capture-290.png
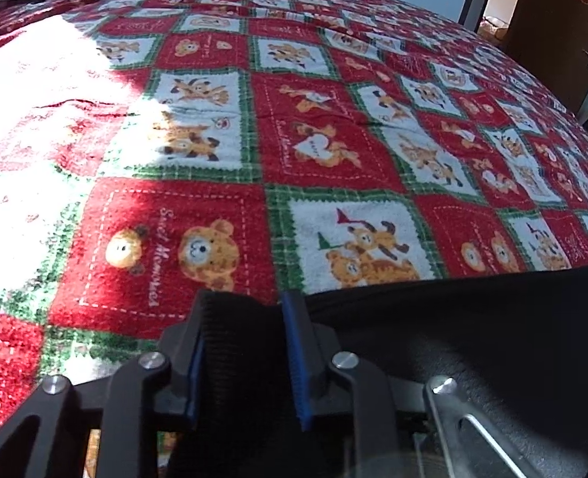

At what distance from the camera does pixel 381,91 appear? 11.8 inches
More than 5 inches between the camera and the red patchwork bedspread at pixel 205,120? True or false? True
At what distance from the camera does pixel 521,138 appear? 14.2 inches
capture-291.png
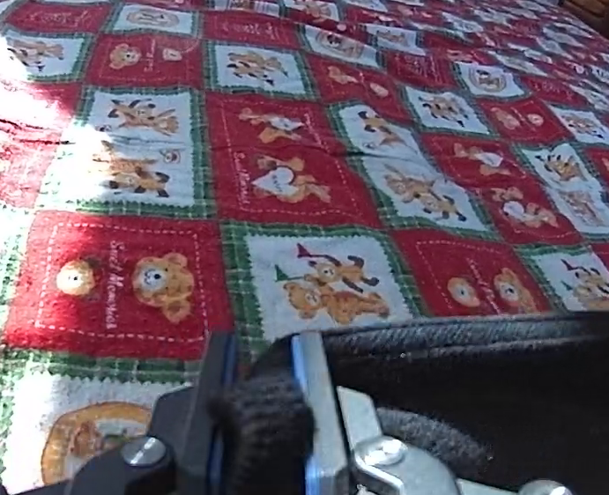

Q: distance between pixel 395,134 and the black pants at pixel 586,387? 11.4 inches
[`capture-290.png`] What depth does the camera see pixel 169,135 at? 7.5 inches
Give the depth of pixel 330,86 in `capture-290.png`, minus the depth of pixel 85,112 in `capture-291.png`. -2.0 inches
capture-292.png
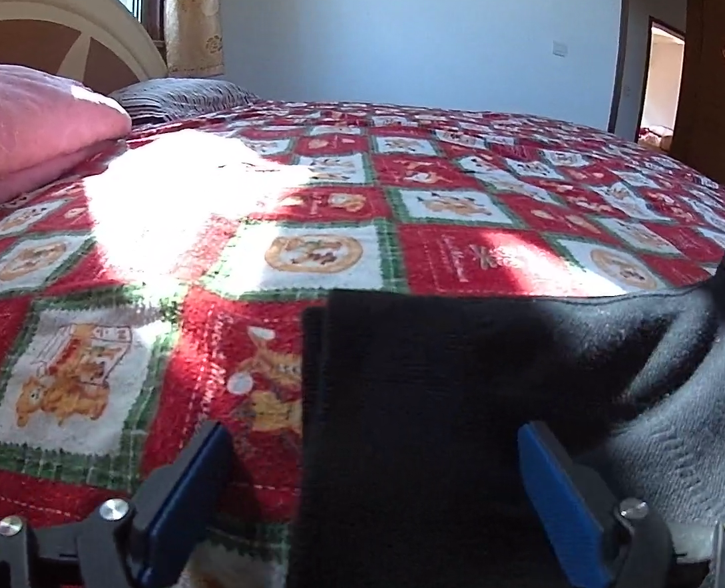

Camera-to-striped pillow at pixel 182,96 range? 37.8 inches
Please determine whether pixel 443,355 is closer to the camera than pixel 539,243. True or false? True
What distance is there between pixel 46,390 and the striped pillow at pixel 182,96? 43.0 inches
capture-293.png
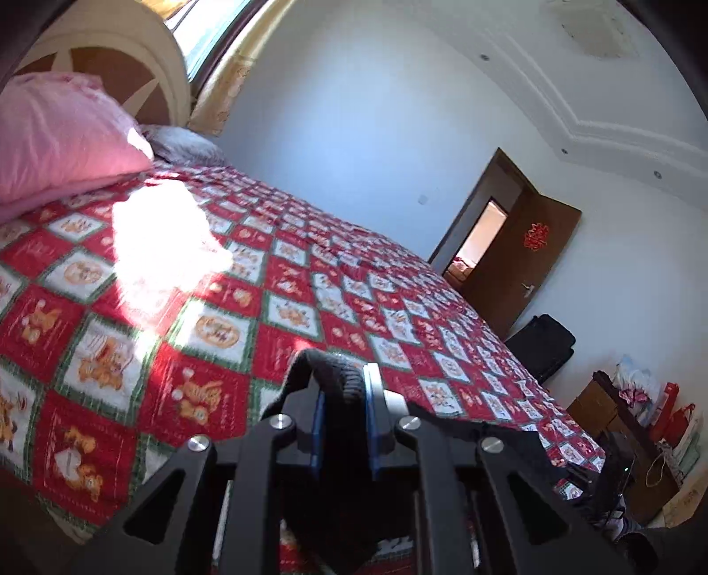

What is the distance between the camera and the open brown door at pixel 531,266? 93.9 inches
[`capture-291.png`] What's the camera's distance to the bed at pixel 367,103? 17.2 inches
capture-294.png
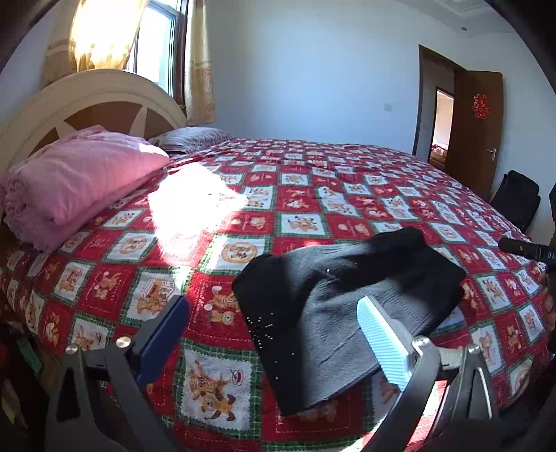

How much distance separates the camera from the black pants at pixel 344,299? 7.9 inches
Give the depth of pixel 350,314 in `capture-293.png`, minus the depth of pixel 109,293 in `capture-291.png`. 11.6 inches
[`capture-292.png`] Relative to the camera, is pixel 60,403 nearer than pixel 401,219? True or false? True
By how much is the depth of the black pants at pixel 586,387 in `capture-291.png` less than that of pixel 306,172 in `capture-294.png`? 19.7 inches
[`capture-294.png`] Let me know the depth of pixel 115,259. 10.9 inches
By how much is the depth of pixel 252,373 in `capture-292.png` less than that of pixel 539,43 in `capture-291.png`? 28.7 inches
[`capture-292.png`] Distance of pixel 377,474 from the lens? 3.8 inches
